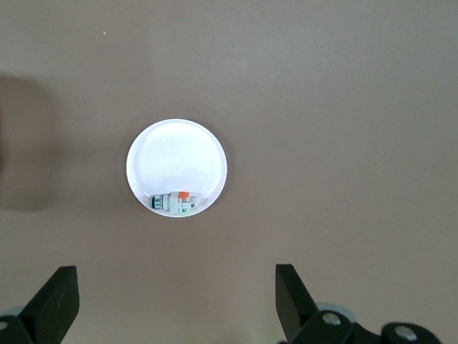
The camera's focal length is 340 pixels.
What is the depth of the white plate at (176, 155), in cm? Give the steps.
True span ~ 18.3 cm
Edge pixels: (127, 168), (226, 168)
Span in pixels = 226 - 127 = 99 px
Distance from the camera = focal length * true span / span in pixels = 340 * 18.3 / 99 = 62.8 cm
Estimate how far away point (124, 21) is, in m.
0.59
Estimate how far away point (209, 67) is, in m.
0.60
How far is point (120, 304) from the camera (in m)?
0.68
